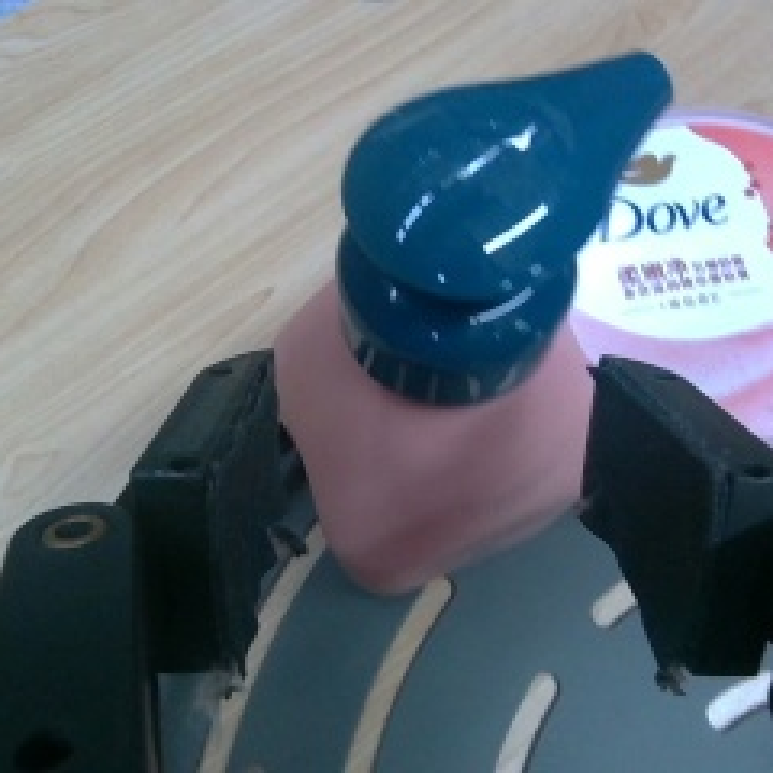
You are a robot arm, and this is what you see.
Q1. Which side of the photo, top or bottom, should a crop start from so that the small bottle @ (433, 388) disappears before the glossy blue drop-shaped cap @ (487, 169)?
A1. Bottom.

Q2. Suppose the wrist-camera picture is spun 180 degrees. Of the small bottle @ (433, 388) or the glossy blue drop-shaped cap @ (487, 169), which ends up closer to the image's bottom?
A2. The glossy blue drop-shaped cap.

